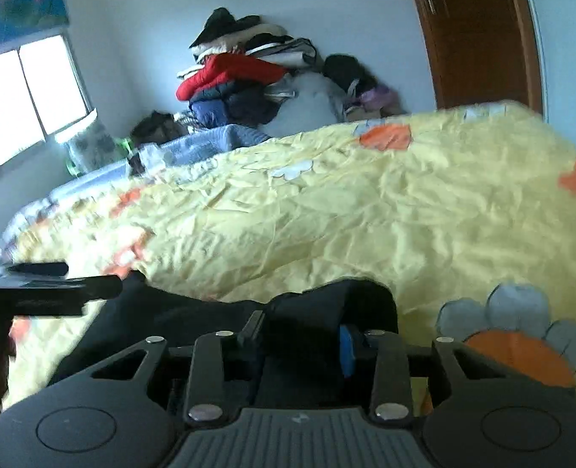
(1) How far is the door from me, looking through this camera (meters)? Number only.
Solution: 1.66
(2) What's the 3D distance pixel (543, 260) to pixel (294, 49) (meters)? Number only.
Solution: 2.21
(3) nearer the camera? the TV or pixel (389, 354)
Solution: Not in view
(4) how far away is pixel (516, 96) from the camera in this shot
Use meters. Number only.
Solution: 1.78
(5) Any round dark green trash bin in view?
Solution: No
